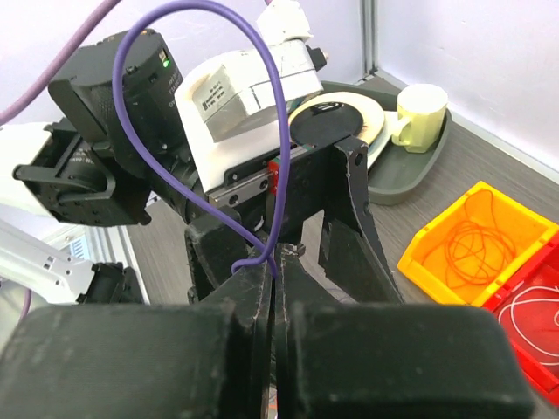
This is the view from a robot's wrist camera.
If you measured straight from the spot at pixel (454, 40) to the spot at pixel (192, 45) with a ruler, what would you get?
approx. 50.4 cm

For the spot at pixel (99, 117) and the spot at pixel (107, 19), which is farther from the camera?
the spot at pixel (107, 19)

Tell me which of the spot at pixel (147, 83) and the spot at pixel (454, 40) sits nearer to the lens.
the spot at pixel (147, 83)

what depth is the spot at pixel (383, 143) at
approx. 66.5 cm

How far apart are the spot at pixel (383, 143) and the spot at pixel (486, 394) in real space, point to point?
approx. 67.7 cm

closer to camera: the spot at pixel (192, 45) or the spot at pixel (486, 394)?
the spot at pixel (486, 394)

